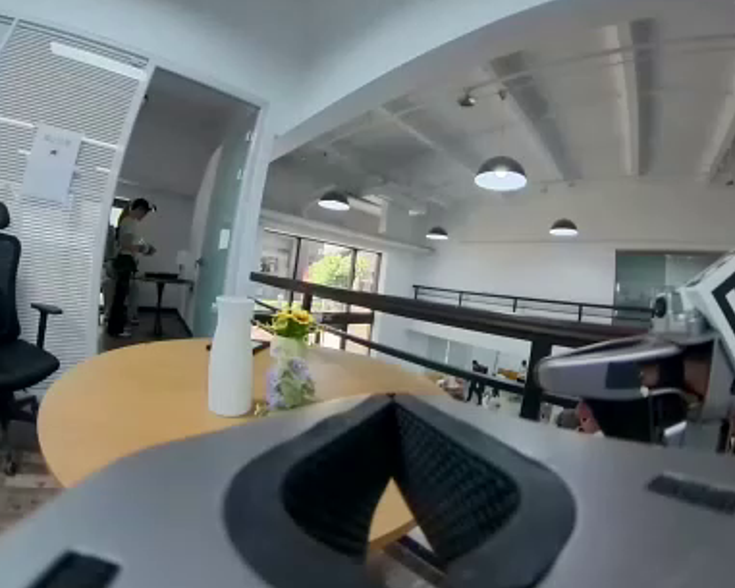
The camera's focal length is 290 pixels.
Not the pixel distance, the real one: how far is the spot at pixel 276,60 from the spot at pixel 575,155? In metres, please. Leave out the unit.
4.56
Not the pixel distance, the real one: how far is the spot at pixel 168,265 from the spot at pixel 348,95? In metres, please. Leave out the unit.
3.65
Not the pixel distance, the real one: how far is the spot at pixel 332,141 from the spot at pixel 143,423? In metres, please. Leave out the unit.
4.54
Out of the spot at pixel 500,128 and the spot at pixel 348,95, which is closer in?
spot at pixel 348,95
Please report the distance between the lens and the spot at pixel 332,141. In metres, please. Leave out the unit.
4.15
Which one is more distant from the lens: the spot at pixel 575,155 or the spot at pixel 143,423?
spot at pixel 575,155
